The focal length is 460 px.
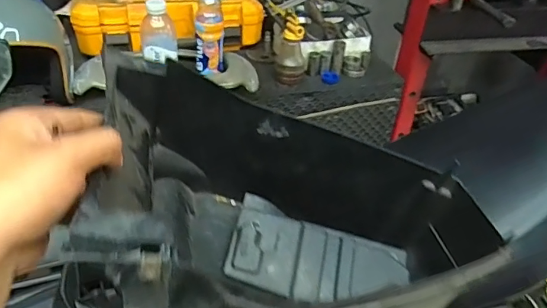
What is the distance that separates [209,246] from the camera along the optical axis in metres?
0.519

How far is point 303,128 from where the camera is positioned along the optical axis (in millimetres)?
535

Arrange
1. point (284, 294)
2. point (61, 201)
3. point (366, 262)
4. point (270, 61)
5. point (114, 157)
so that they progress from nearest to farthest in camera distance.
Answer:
point (61, 201) → point (114, 157) → point (284, 294) → point (366, 262) → point (270, 61)

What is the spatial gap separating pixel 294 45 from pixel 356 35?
0.649 feet

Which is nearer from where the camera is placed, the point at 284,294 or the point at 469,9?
the point at 284,294

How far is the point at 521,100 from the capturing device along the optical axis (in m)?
0.773

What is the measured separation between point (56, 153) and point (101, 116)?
0.085 m

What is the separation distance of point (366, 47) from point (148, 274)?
1022 millimetres

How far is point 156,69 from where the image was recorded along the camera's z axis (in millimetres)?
436

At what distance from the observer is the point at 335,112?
1.097 metres

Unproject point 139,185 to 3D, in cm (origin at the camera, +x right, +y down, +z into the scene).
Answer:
(-10.9, 2.6, 37.3)

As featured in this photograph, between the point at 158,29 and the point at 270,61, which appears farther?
the point at 270,61

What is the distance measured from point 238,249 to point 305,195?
0.425 ft

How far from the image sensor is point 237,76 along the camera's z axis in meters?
0.991

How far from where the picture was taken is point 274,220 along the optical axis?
54.2 cm

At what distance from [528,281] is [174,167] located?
598 mm

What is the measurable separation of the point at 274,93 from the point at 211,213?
55.2 cm

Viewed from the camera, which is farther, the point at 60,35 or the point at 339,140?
the point at 60,35

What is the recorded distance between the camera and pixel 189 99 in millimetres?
506

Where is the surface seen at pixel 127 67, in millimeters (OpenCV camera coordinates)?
(-136, -81, 425)

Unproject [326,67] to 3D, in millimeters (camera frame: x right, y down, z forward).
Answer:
(131, -214, 1141)

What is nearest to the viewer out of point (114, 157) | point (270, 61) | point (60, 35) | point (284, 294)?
point (114, 157)

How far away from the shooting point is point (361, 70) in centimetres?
116.3
